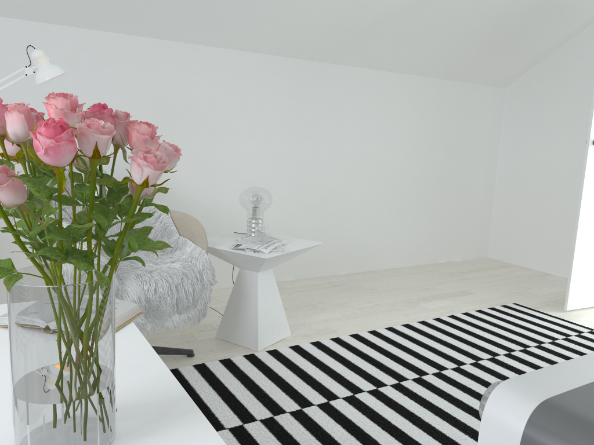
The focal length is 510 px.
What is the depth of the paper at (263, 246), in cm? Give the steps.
Edge pixels: (233, 244), (286, 243)
True size ≈ 27.3 cm
Apparent size = √((286 - 233)² + (244 - 243)²) = 53 px
Depth = focal length × true size / apparent size = 510 × 27.3 / 53 = 262.7 cm
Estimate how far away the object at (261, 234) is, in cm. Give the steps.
Edge pixels: (261, 224), (261, 242)
True size ≈ 9.3 cm
Apparent size = 242 - 224 = 18 px
Depth = focal length × true size / apparent size = 510 × 9.3 / 18 = 263.5 cm
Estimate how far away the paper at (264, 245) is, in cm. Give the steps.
Edge pixels: (231, 247), (285, 248)
True size ≈ 27.3 cm
Apparent size = √((285 - 231)² + (248 - 247)²) = 54 px
Depth = focal length × true size / apparent size = 510 × 27.3 / 54 = 257.8 cm
